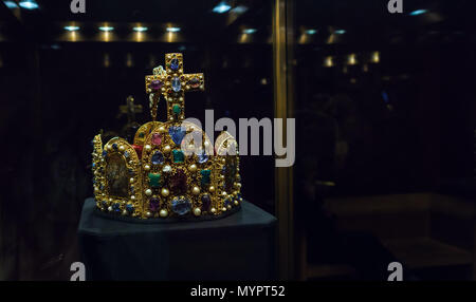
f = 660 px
Query: how far away is the point at <348, 115> from the camera in this shot
Result: About 1.018m.
Query: how far away is the gold cross seen at <172, 87> from the camera in this shot
Result: About 0.979m.
Query: how far away is the display pedestal from the camera in this shot
Result: About 0.890m.
Query: how far away is the point at <178, 37> from the camera in this shot
Result: About 1.029m.
Query: how far away is the golden crown seen at <168, 161> from the camera in this shot
Result: About 0.959m.
Query: how far away is the point at <323, 135> from the camera in this shot
Result: About 1.040m.
Query: Quick check: how far is the display pedestal seen at <178, 247> from the point at <178, 37>?
Result: About 0.336m.
